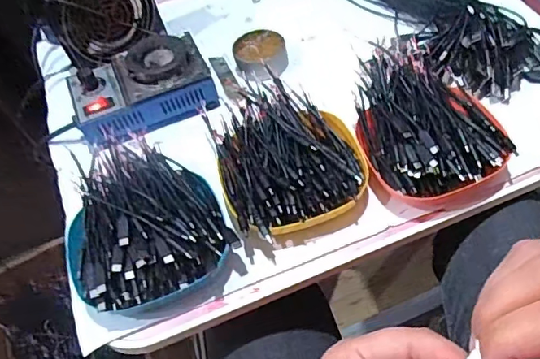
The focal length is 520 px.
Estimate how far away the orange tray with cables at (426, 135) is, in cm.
52.5
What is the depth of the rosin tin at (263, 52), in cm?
63.8
